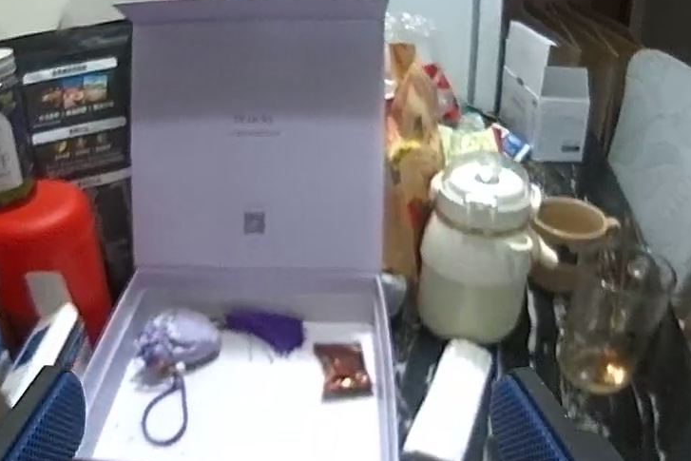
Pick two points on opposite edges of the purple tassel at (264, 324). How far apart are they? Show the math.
Actual span: about 6.9 cm
Edges: (235, 310), (302, 343)
Apparent span = sqrt((302 - 235)^2 + (343 - 310)^2) = 75 px
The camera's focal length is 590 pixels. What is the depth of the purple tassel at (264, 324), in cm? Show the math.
Distance from the camera = focal length * actual span / apparent span = 590 * 6.9 / 75 = 54.3 cm
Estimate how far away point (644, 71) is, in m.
0.80
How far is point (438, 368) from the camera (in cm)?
45.1
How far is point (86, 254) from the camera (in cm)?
44.5
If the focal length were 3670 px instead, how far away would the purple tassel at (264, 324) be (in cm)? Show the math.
Distance from the camera = focal length * actual span / apparent span = 3670 * 6.9 / 75 = 337.6 cm
